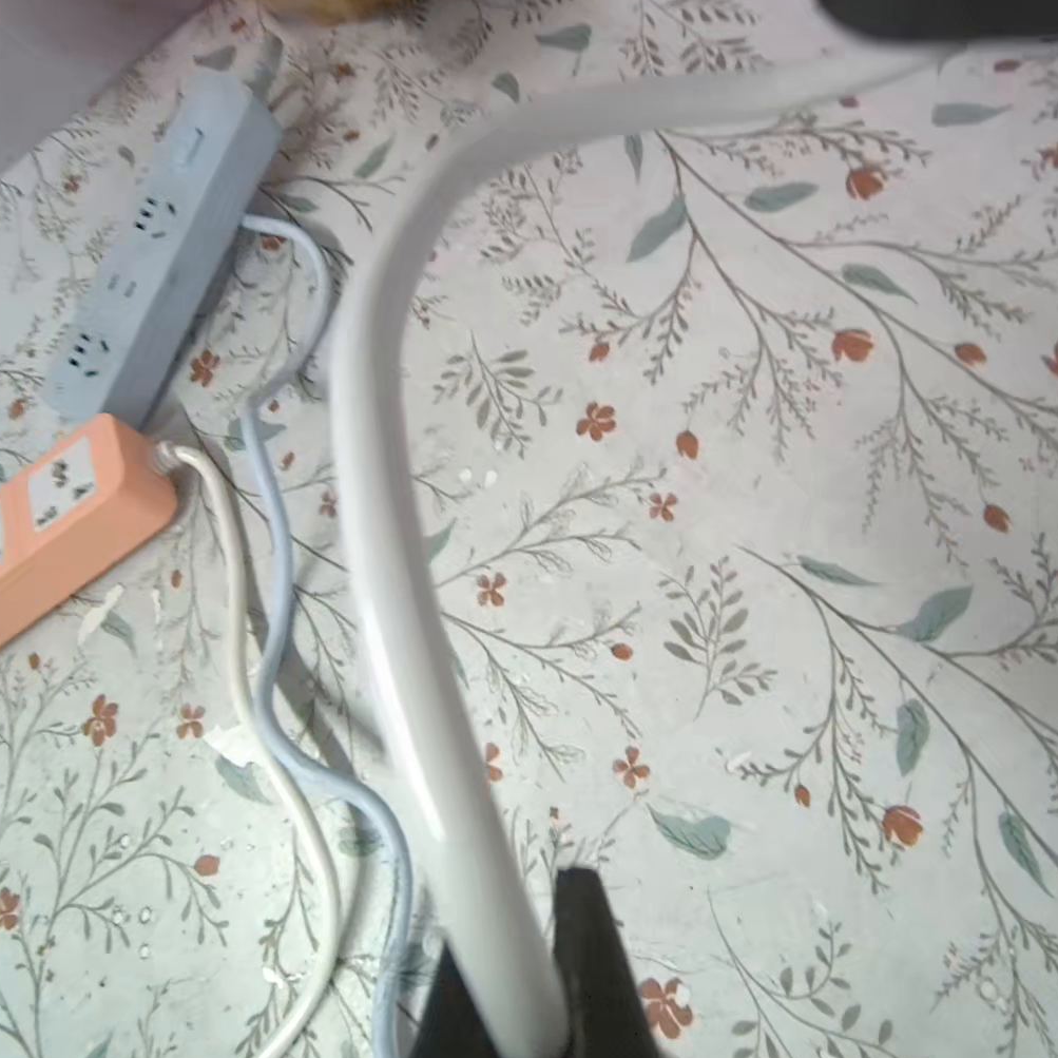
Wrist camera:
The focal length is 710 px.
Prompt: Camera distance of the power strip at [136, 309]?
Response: In camera coordinates, the power strip at [136, 309] has a depth of 34.1 cm.

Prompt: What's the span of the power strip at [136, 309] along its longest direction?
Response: The longest side of the power strip at [136, 309] is approximately 16.9 cm.

